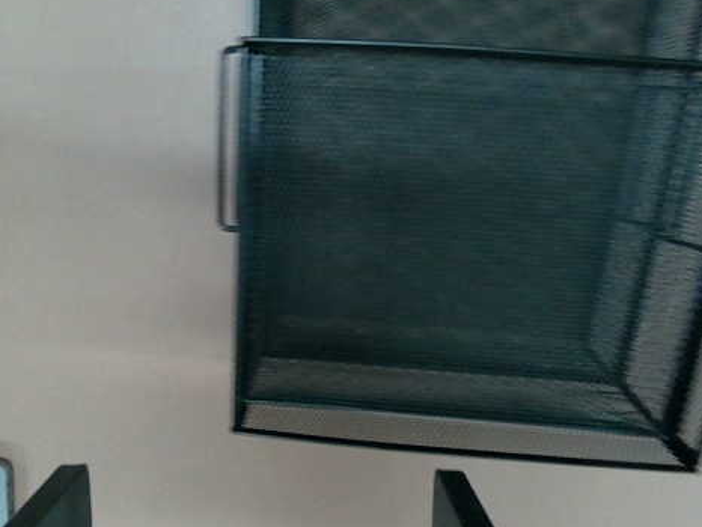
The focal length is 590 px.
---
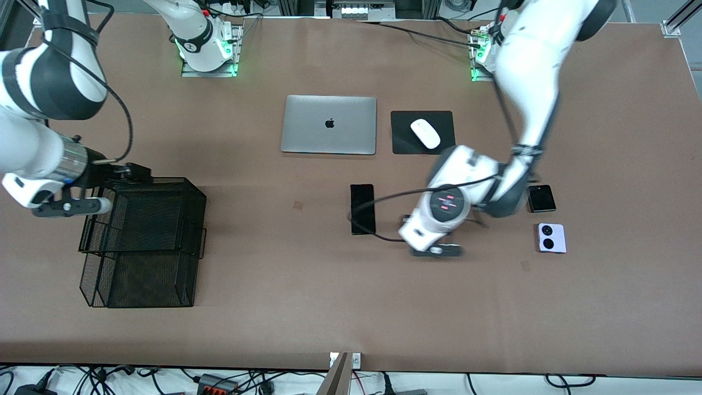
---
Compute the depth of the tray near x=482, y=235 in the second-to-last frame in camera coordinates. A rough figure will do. 44cm.
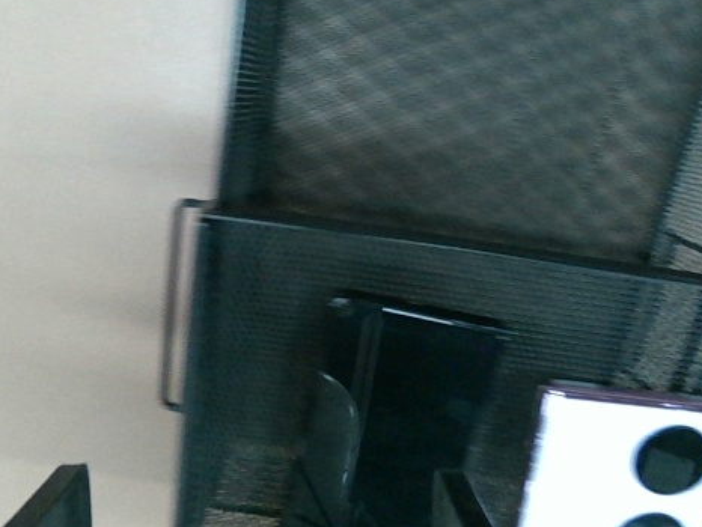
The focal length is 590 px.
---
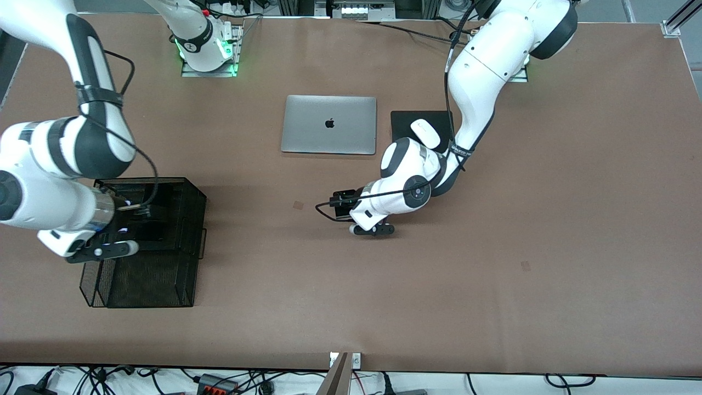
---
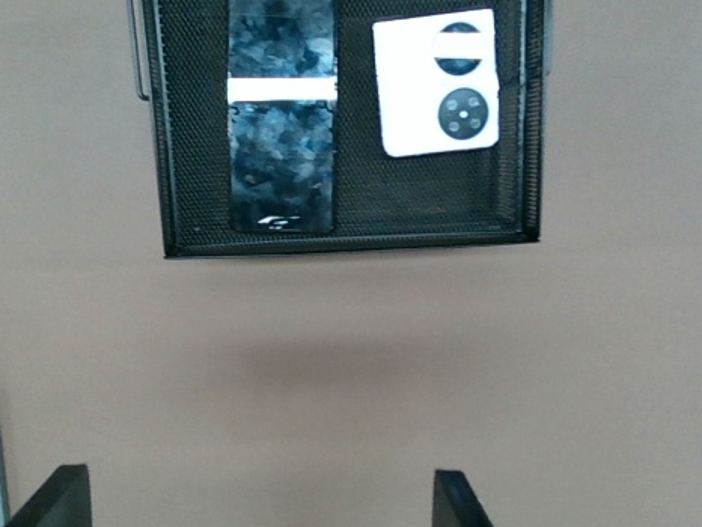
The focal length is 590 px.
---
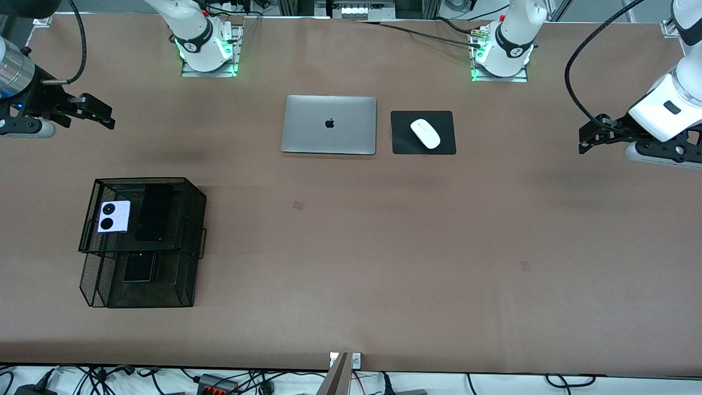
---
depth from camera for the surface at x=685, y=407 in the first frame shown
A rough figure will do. 33cm.
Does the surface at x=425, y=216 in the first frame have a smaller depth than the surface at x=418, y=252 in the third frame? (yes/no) No.
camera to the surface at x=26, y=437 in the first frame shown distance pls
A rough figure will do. 48cm.
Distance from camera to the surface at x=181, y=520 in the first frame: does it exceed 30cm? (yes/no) Yes.
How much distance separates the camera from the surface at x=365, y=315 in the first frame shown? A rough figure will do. 45cm.
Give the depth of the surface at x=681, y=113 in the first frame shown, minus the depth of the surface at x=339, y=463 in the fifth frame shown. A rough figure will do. -23cm.
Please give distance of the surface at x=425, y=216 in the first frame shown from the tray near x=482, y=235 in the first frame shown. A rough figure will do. 4cm.
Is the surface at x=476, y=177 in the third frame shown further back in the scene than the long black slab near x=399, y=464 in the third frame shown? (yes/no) Yes.
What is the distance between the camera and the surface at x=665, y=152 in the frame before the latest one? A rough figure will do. 54cm.
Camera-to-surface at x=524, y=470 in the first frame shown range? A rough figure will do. 49cm.
